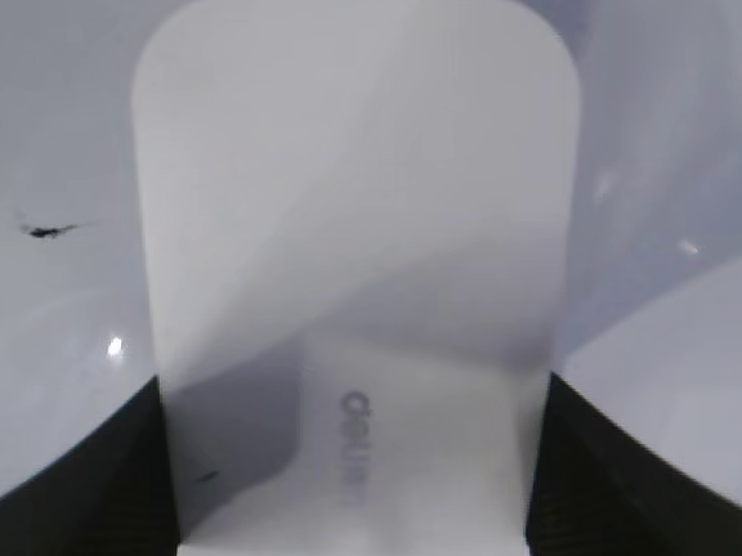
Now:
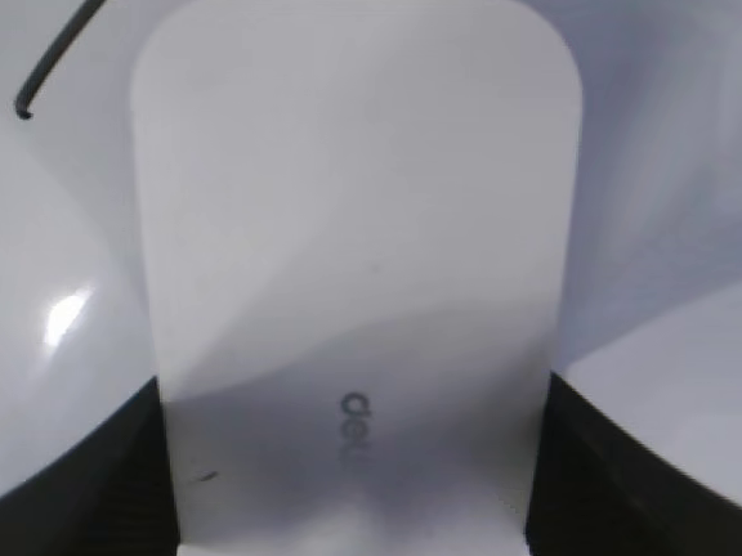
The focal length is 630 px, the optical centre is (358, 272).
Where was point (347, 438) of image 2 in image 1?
moved
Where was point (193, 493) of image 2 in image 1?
moved
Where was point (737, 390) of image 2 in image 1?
hidden
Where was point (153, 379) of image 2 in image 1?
on the gripper
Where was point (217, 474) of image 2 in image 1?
moved
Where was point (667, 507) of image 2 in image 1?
on the gripper
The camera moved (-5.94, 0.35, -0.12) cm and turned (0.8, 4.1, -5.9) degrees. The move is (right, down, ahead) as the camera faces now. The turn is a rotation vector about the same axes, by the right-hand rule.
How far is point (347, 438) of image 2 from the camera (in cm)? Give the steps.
In image 1: it moved, so can't triangulate
Estimated depth ≈ 10.0 cm
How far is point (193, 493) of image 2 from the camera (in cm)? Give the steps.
In image 1: it moved, so can't triangulate
Estimated depth ≈ 10.4 cm
